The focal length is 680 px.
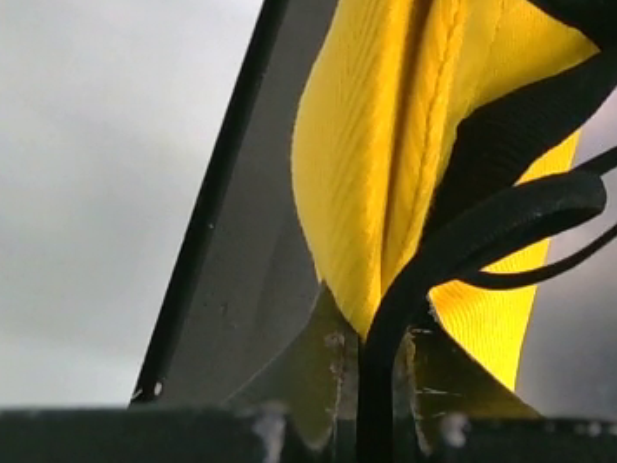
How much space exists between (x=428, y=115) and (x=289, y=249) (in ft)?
0.752

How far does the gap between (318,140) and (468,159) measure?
0.104 ft

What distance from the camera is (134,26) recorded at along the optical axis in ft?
0.972

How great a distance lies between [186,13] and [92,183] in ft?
0.283

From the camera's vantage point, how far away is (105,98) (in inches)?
11.46

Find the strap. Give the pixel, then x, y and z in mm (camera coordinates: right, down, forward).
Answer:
(398, 305), at (14, 11, 103)

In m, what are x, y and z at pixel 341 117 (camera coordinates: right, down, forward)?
(0.005, -0.018, 0.107)

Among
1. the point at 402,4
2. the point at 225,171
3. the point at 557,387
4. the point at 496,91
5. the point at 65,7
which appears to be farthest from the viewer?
the point at 557,387

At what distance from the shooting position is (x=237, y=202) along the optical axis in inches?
12.44

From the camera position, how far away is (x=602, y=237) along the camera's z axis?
1.417 feet

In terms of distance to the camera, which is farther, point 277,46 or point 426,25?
point 277,46

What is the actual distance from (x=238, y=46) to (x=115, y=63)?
0.187 ft

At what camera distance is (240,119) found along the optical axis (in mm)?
318

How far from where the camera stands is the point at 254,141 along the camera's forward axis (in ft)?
1.048

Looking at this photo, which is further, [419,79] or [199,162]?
[199,162]

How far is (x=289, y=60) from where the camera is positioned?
0.327 metres

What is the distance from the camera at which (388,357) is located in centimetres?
9.7

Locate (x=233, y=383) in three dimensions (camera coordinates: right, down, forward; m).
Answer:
(-0.033, 0.068, 0.315)
